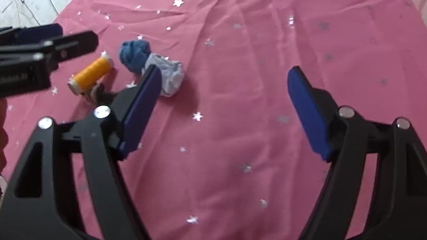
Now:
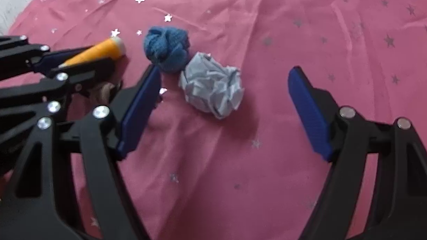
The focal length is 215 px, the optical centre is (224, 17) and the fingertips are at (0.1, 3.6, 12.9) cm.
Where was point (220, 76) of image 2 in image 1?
[166, 67]
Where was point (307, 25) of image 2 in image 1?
[244, 26]
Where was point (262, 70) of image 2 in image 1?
[204, 63]
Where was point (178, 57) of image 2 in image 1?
[139, 58]
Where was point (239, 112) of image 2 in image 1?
[183, 93]
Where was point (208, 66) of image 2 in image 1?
[157, 61]
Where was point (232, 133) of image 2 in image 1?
[179, 109]
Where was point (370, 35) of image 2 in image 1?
[304, 24]
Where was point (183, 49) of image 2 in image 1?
[142, 52]
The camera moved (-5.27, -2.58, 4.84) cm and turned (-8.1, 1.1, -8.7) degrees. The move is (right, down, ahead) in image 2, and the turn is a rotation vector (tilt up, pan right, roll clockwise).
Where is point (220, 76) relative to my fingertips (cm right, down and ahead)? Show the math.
Match in image 1: (166, 67)
Lens distortion: small
Without the rotation = (166, 67) rotated by (8.1, -1.1, 8.7) degrees = (158, 27)
Disparity in x = 158 - 220 = -62 px
Pixels from centre = 158 - 224 = -66 px
Depth = (focal length × move right - pixels from centre × move ahead) / disparity = (215 × (-5.27) - (-66) × 4.84) / (-62) = (-1133.05 - (-319.44)) / (-62) = -813.61 / (-62) = 13.1 cm
Right of the camera = (x - centre x) × depth / focal length = (220 - 224) × 13.1 / 215 = -0.2 cm
Down from the camera = (y - centre y) × depth / focal length = (76 - 17) × 13.1 / 215 = 3.6 cm
From the fingertips = (right, down, depth) - fingertips = (-0.2, 3.6, 13.1) - (0.1, 3.6, 12.9) = (-0.3, 0.0, 0.2) cm
Between the fingers? yes
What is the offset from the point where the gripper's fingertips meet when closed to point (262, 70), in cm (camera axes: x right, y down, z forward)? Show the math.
Match in image 1: (204, 63)
Lens distortion: small
Without the rotation = (204, 63) rotated by (8.1, -1.1, 8.7) degrees = (196, 28)
Disparity in x = 196 - 262 = -66 px
Pixels from centre = 196 - 224 = -28 px
Depth = (focal length × move right - pixels from centre × move ahead) / disparity = (215 × (-5.27) - (-28) × 4.84) / (-66) = (-1133.05 - (-135.52)) / (-66) = -997.53 / (-66) = 15.1 cm
Right of the camera = (x - centre x) × depth / focal length = (262 - 224) × 15.1 / 215 = 2.7 cm
Down from the camera = (y - centre y) × depth / focal length = (70 - 17) × 15.1 / 215 = 3.7 cm
From the fingertips = (right, down, depth) - fingertips = (2.7, 3.7, 15.1) - (0.1, 3.6, 12.9) = (2.6, 0.1, 2.2) cm
Between the fingers? no
